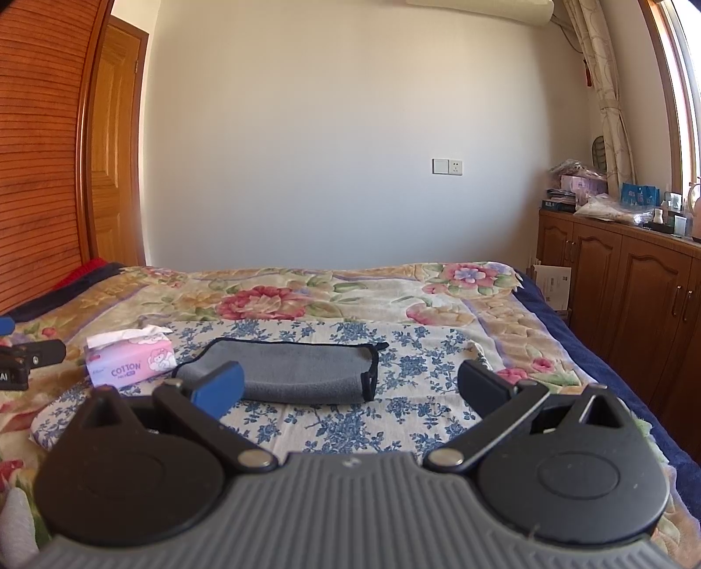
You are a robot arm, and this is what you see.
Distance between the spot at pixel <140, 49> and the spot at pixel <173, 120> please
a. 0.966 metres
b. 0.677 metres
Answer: b. 0.677 metres
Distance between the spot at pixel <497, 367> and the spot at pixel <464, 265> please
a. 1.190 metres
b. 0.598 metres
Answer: b. 0.598 metres
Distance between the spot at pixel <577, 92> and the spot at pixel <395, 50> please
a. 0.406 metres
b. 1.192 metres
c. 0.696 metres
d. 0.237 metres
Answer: b. 1.192 metres
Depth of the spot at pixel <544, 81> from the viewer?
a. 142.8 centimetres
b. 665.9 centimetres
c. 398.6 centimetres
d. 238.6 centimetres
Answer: a. 142.8 centimetres
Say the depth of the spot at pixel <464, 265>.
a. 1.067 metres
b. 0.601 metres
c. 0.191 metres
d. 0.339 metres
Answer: a. 1.067 metres
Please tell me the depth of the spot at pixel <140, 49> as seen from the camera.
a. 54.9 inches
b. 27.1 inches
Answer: a. 54.9 inches
